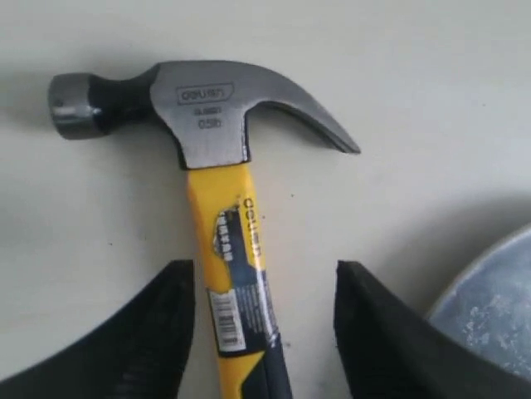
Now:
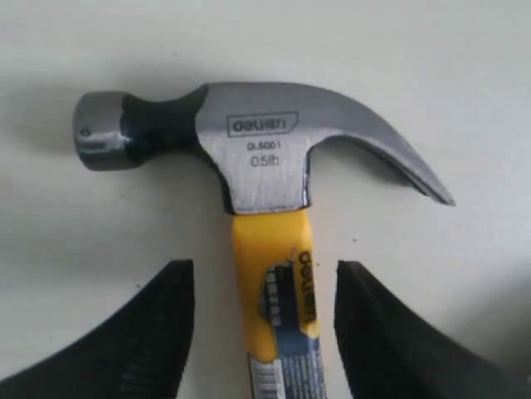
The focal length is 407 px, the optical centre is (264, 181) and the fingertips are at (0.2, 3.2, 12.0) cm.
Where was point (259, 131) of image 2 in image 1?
[203, 99]
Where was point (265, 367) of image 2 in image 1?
[221, 297]
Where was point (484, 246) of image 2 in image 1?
[395, 192]
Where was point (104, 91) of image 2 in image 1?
[71, 73]
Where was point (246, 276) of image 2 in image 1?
[201, 220]
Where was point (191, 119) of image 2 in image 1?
[146, 91]
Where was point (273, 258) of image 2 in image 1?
[222, 204]
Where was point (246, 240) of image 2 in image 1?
[199, 190]
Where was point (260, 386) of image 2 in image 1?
[219, 314]
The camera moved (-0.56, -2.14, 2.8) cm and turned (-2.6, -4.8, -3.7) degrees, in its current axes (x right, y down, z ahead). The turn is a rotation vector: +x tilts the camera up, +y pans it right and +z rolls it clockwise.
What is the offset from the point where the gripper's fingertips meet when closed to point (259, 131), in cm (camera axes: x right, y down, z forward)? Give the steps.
In image 1: (203, 99)
Lens distortion: small
Without the rotation = (203, 99) rotated by (2.6, 4.8, 3.7) degrees = (243, 78)
Disparity in y = 78 − 131 = -53 px
Pixels from centre = 78 − 181 = -103 px
Depth = (focal length × move down − pixels from centre × move ahead) ÷ disparity = (407 × (-2.14) − (-103) × 2.8) ÷ (-53) = (-870.98 − (-288.4)) ÷ (-53) = -582.58 ÷ (-53) = 11.0 cm
Right of the camera = (x − centre x) × depth ÷ focal length = (259 − 264) × 11.0 ÷ 407 = -0.1 cm
Down from the camera = (y − centre y) × depth ÷ focal length = (131 − 181) × 11.0 ÷ 407 = -1.4 cm
From the fingertips = (right, down, depth) − fingertips = (-0.1, -1.4, 11.0) − (0.2, 3.2, 12.0) = (-0.3, -4.6, -1.0) cm
Between the fingers? no
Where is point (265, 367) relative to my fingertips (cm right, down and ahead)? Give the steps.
In image 1: (221, 297)
Lens distortion: small
Without the rotation = (221, 297) rotated by (2.6, 4.8, 3.7) degrees = (249, 275)
Disparity in y = 275 − 367 = -92 px
Pixels from centre = 275 − 181 = 94 px
Depth = (focal length × move down − pixels from centre × move ahead) ÷ disparity = (407 × (-2.14) − 94 × 2.8) ÷ (-92) = (-870.98 − 263.2) ÷ (-92) = -1134.18 ÷ (-92) = 12.3 cm
Right of the camera = (x − centre x) × depth ÷ focal length = (265 − 264) × 12.3 ÷ 407 = 0.0 cm
Down from the camera = (y − centre y) × depth ÷ focal length = (367 − 181) × 12.3 ÷ 407 = 5.6 cm
From the fingertips = (right, down, depth) − fingertips = (0.0, 5.6, 12.3) − (0.2, 3.2, 12.0) = (-0.2, 2.4, 0.3) cm
Between the fingers? no
